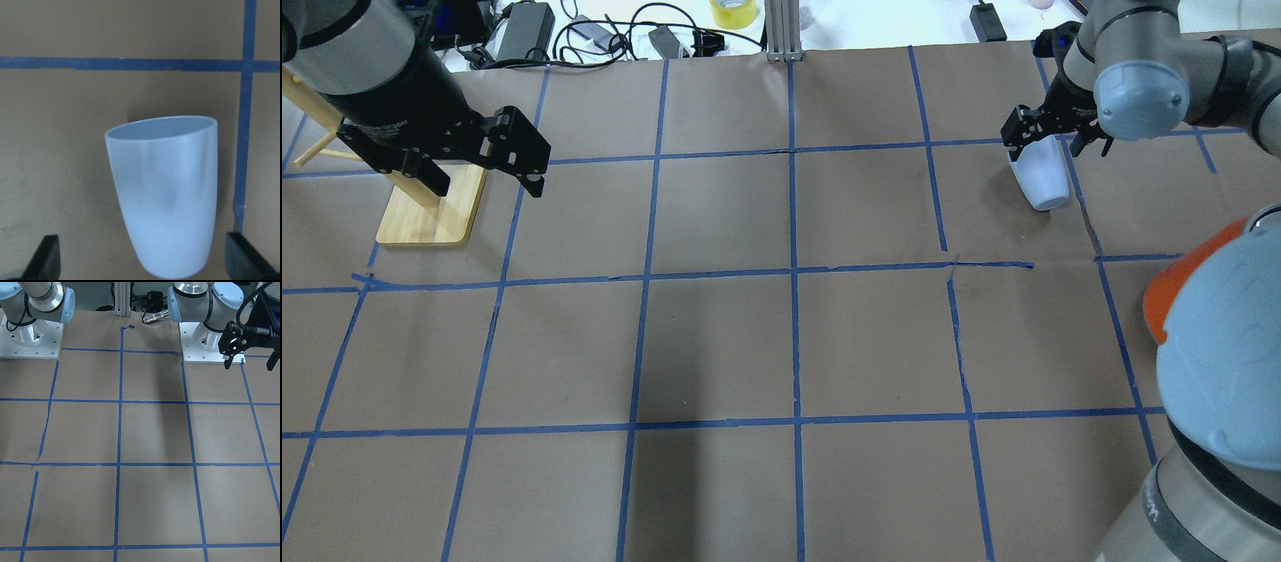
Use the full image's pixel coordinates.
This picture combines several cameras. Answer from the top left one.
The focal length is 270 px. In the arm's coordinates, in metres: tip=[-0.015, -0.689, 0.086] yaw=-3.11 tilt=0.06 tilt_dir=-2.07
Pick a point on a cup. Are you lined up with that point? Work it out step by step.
Cup: at (166, 200)
Going straight down, the gripper lands at: (137, 225)
Offset right in the image ≈ 0.018 m
Offset up in the image ≈ 0.020 m
Image right, in the arm's axes = (cos(yaw), sin(yaw)) = (cos(-3.11), sin(-3.11)) = (-1.000, -0.032)
Image up, in the arm's axes = (-sin(yaw), cos(yaw)) = (0.032, -1.000)
Move = offset right × image right + offset up × image up = 0.018 × (-1.000, -0.032) + 0.020 × (0.032, -1.000) = (-0.017, -0.021) m
New position = tip + move = (-0.015, -0.689) + (-0.017, -0.021) = (-0.032, -0.710) m
Length of the move = √((-0.017)² + (-0.021)²) = 0.027 m
Lined up (within 0.02 m)? 0.027 ≥ 0.02, so no
